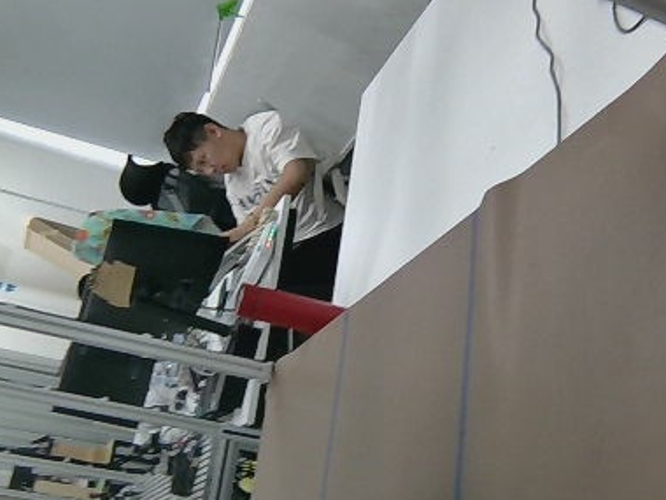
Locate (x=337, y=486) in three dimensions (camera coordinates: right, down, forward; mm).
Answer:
(6, 330, 1123)

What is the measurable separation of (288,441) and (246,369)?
9.11 inches

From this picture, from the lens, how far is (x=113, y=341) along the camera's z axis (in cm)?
152.3

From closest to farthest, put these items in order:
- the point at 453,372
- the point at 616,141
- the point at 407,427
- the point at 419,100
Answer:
the point at 616,141
the point at 453,372
the point at 407,427
the point at 419,100

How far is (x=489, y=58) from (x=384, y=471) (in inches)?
26.32

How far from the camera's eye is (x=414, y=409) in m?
0.947

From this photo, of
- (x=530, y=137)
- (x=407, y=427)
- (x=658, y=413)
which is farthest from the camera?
(x=530, y=137)

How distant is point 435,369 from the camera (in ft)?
3.034

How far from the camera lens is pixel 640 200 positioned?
0.645 meters

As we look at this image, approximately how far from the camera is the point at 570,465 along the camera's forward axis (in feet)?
2.104

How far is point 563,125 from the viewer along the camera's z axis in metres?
1.004

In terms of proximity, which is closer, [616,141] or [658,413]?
[658,413]

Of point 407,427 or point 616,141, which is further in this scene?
point 407,427

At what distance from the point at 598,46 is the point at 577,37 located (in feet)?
0.191

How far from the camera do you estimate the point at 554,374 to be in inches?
27.44

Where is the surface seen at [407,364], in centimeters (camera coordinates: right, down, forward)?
(9.3, 14.3, 100.6)

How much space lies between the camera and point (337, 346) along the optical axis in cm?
128.9

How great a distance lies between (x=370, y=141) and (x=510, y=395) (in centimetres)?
108.0

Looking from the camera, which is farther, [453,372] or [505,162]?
[505,162]

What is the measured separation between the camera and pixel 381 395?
105.9 centimetres

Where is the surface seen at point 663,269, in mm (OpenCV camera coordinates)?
(249, 14, 597)

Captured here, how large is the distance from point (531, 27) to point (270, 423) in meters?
0.857

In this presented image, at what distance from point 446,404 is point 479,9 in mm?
764
